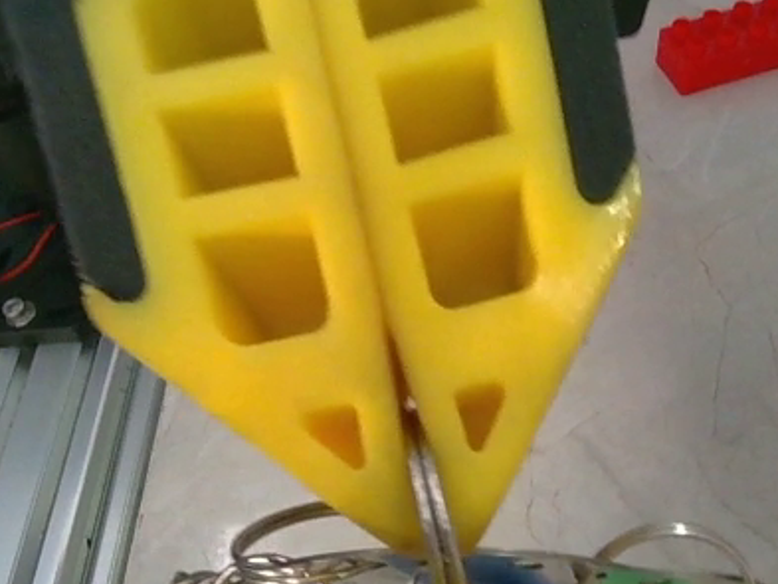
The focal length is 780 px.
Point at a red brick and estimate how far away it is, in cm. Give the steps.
Location: (733, 44)
Edges: (722, 10), (742, 78)
Span in pixels = sqrt((742 - 722)**2 + (78 - 10)**2) = 71 px
Physical span ~ 3.6 cm
Distance from the camera = focal length * physical span / span in pixels = 780 * 3.6 / 71 = 39.5 cm
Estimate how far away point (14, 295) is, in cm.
35.0
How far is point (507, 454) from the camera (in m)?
0.075
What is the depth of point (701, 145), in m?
0.363
